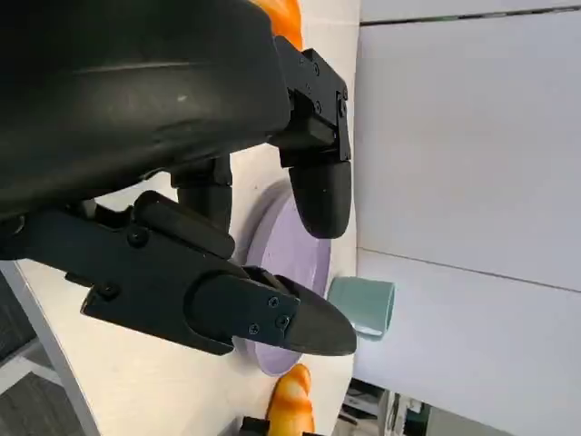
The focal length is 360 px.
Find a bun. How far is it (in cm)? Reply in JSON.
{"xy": [292, 403], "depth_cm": 40.8}
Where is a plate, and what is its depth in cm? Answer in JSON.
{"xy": [303, 262], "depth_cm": 44.5}
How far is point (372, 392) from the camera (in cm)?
162.1
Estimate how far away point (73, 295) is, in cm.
16.4
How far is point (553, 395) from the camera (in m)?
0.666
